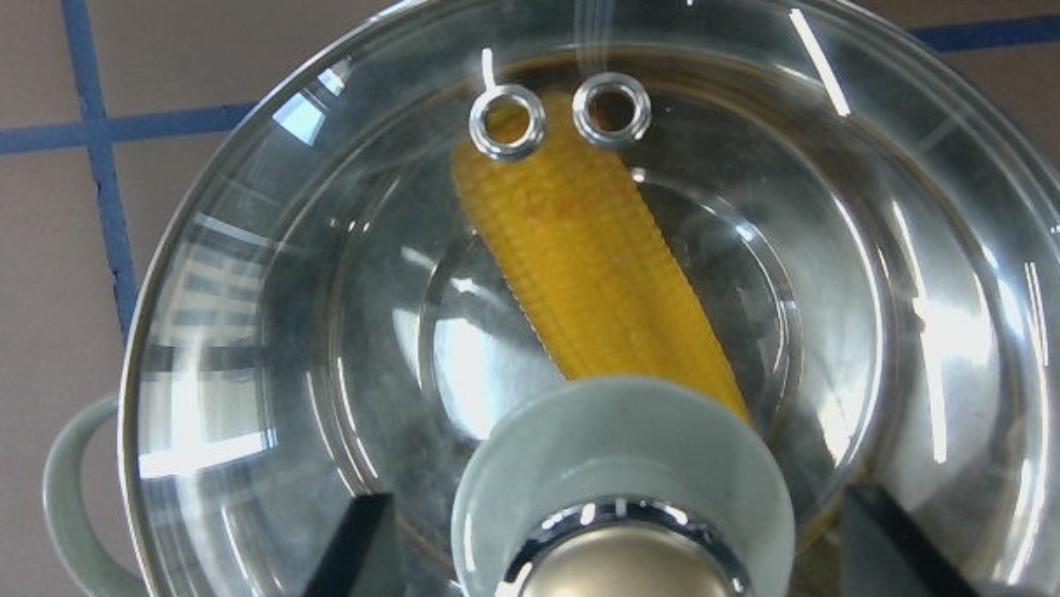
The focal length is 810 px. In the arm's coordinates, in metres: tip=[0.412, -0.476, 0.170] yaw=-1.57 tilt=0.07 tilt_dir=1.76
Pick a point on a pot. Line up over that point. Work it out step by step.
Pot: at (892, 266)
Spot straight below the gripper: (614, 512)
Error right in the image ≈ 0.089 m
Error up in the image ≈ 0.030 m
Image right, in the arm's axes = (cos(yaw), sin(yaw)) = (cos(-1.57), sin(-1.57)) = (0.001, -1.000)
Image up, in the arm's axes = (-sin(yaw), cos(yaw)) = (1.000, 0.001)
Move = error right · image right + error up · image up = 0.089 · (0.001, -1.000) + 0.030 · (1.000, 0.001) = (0.030, -0.089) m
New position = tip + move = (0.412, -0.476) + (0.030, -0.089) = (0.442, -0.565) m
Distance to move = √(0.030² + (-0.089)²) = 0.094 m
Lined up before the move (within 0.02 m)? 0.094 ≥ 0.02, so no
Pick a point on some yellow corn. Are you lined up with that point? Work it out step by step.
Yellow corn: at (562, 217)
Spot straight below the gripper: (614, 512)
Error right in the image ≈ -0.014 m
Error up in the image ≈ 0.051 m
Image right, in the arm's axes = (cos(yaw), sin(yaw)) = (cos(-1.57), sin(-1.57)) = (0.001, -1.000)
Image up, in the arm's axes = (-sin(yaw), cos(yaw)) = (1.000, 0.001)
Move = error right · image right + error up · image up = -0.014 · (0.001, -1.000) + 0.051 · (1.000, 0.001) = (0.051, 0.014) m
New position = tip + move = (0.412, -0.476) + (0.051, 0.014) = (0.463, -0.462) m
Distance to move = √(0.051² + 0.014²) = 0.053 m
Lined up (within 0.02 m)? 0.053 ≥ 0.02, so no
